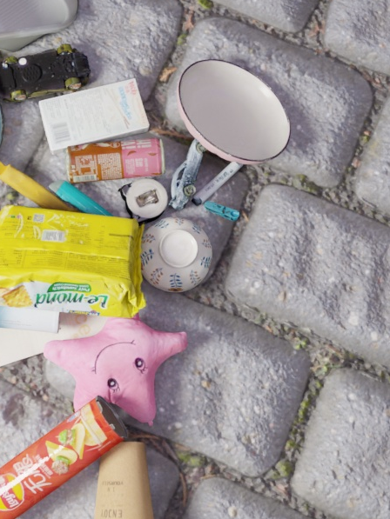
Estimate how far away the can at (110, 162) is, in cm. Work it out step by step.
Endpoints: (66, 164), (164, 155)
Real size ~ 14.7 cm
Size in pixels = sqrt((164 - 66)**2 + (164 - 155)**2) = 98 px
Focal length ~ 800 px
Distance from the camera = focal length * real size / size in pixels = 800 * 14.7 / 98 = 120.0 cm
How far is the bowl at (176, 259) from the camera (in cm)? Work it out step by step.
Endpoints: (175, 216), (175, 292)
Real size ~ 11.2 cm
Size in pixels = 292 - 216 = 76 px
Distance from the camera = focal length * real size / size in pixels = 800 * 11.2 / 76 = 117.9 cm
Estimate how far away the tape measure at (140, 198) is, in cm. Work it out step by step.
Endpoints: (125, 209), (165, 188)
Real size ~ 6.8 cm
Size in pixels = sqrt((165 - 125)**2 + (209 - 188)**2) = 45 px
Distance from the camera = focal length * real size / size in pixels = 800 * 6.8 / 45 = 120.9 cm
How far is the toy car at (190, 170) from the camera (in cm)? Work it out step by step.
Endpoints: (194, 139), (177, 209)
Real size ~ 10.9 cm
Size in pixels = sqrt((194 - 177)**2 + (209 - 139)**2) = 72 px
Distance from the camera = focal length * real size / size in pixels = 800 * 10.9 / 72 = 121.1 cm
